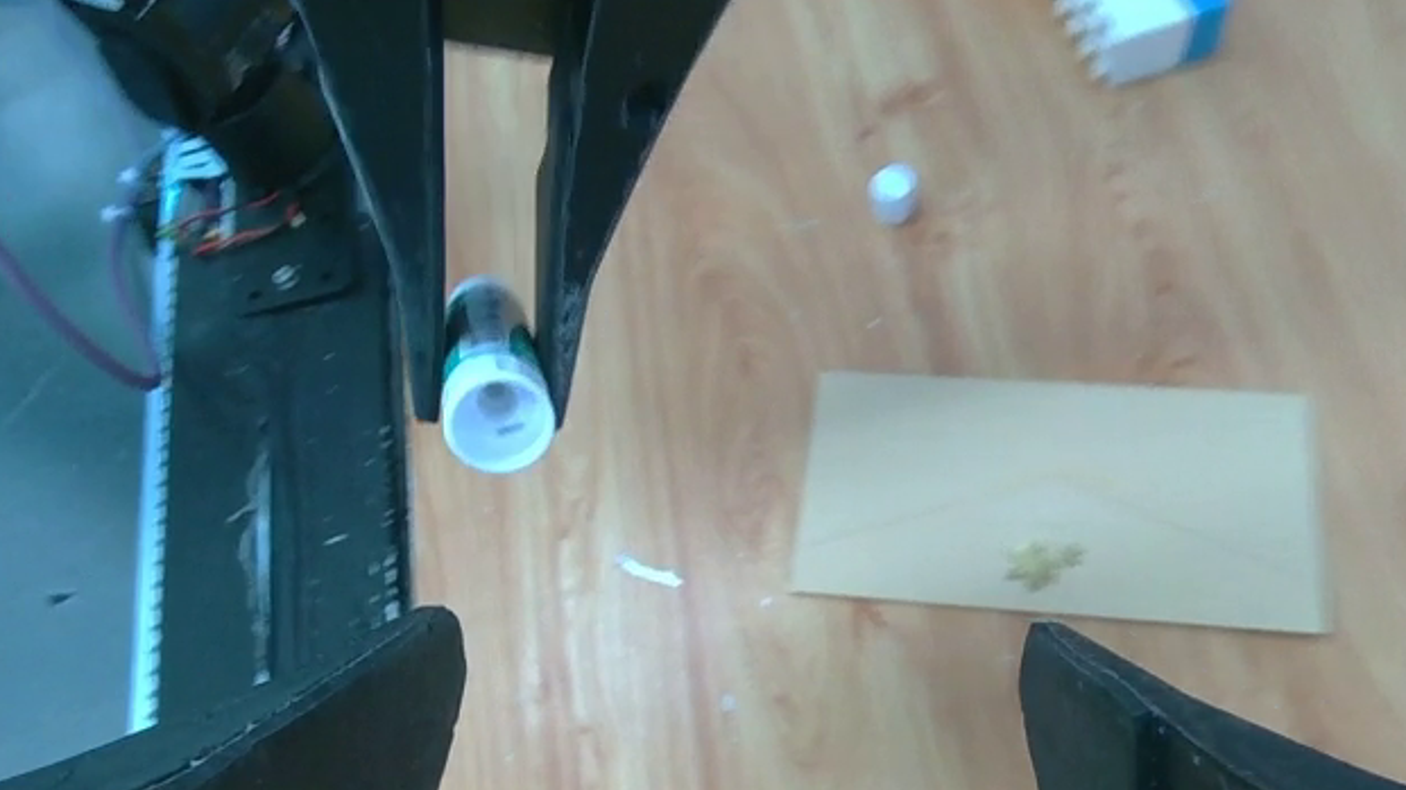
> Am I right that the small white cap seen at (x=494, y=401) is wider than 30 millimetres? Write 1 for yes and 0 for no.
0
